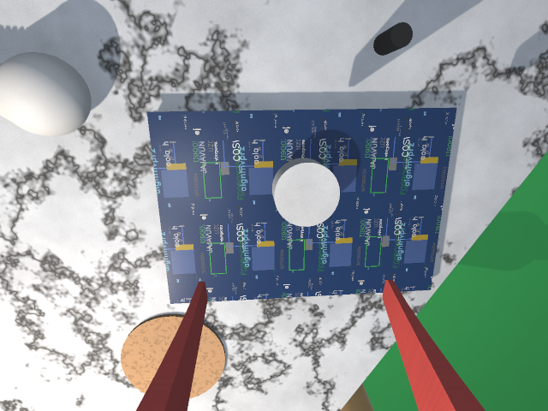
Looking at this frame, should the TCP go left to align with the book? Answer yes or no. Yes.
Looking at this frame, should the TCP go left to align with the point at (x=117, y=100)? Answer yes or no. Yes.
Looking at this frame, should the TCP go left to align with the cap at (x=305, y=192)? Answer yes or no. No.
Looking at this frame, should the TCP go left to align with the coaster at (x=154, y=346)? Answer yes or no. Yes.
